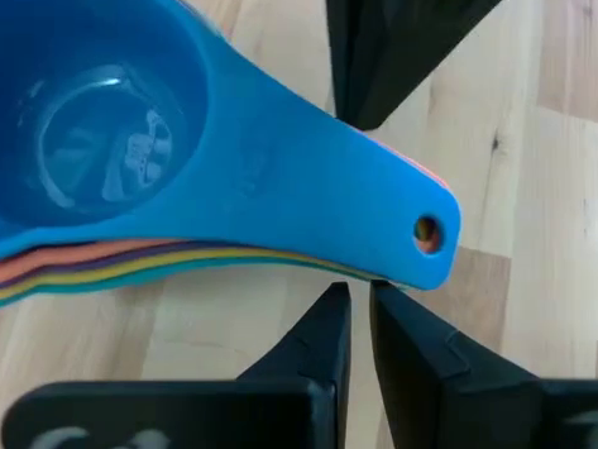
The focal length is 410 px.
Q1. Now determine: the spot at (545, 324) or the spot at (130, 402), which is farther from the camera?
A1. The spot at (545, 324)

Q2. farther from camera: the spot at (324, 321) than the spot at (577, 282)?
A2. No

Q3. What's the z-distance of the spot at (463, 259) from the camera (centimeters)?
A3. 17.0 cm

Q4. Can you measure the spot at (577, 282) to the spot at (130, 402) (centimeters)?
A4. 19.8 cm

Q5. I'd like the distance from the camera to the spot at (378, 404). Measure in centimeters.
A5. 15.7 cm

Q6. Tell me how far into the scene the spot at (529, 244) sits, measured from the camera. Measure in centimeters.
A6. 17.6 cm

